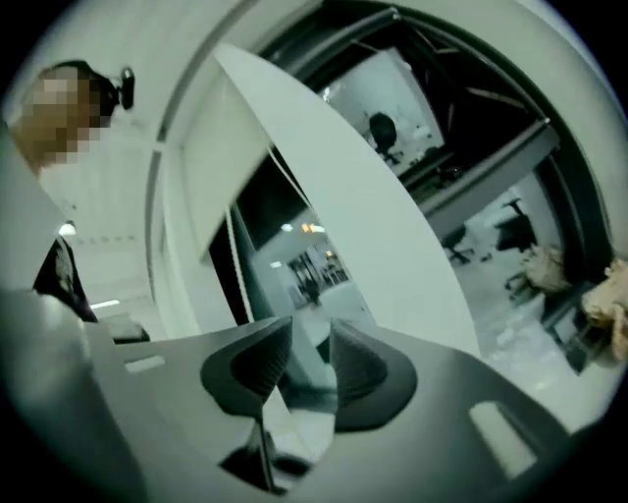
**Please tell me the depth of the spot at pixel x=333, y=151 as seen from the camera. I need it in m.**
0.134

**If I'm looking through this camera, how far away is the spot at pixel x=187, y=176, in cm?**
73.7

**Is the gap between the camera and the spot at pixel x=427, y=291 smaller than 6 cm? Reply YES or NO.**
NO

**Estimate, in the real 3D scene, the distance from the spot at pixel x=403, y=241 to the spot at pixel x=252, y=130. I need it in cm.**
55.2

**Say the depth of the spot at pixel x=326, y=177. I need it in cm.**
14.1

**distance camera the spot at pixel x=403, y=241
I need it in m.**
0.111

